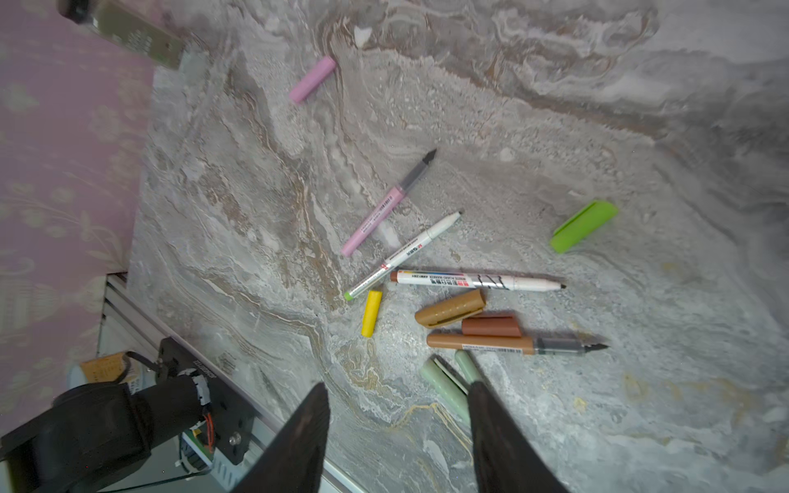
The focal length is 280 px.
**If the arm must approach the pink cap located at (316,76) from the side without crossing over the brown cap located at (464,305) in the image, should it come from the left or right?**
Left.

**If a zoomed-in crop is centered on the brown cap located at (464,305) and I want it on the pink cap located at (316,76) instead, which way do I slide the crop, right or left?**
Left.

